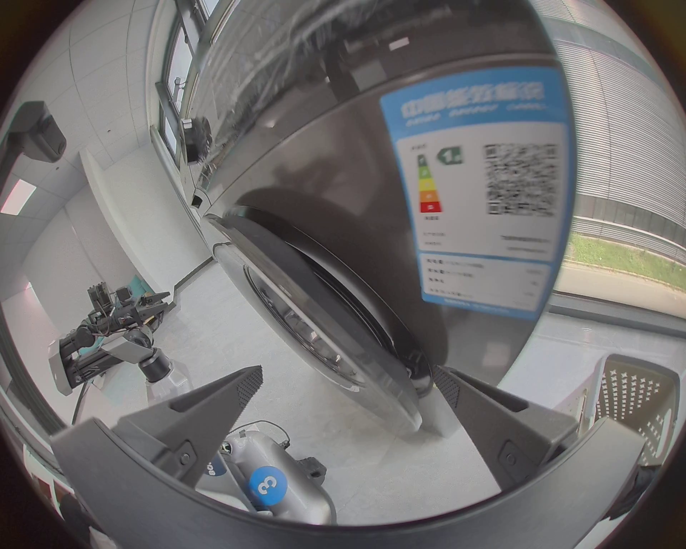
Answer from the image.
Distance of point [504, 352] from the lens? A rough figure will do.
9 centimetres, roughly.
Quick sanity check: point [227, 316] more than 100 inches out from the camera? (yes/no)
no
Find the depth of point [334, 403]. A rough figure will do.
Its depth is about 61 centimetres.
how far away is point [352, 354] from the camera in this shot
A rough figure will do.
Its depth is about 11 centimetres.
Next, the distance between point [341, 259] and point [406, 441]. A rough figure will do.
Somewhere around 63 centimetres.
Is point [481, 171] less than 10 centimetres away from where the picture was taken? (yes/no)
yes
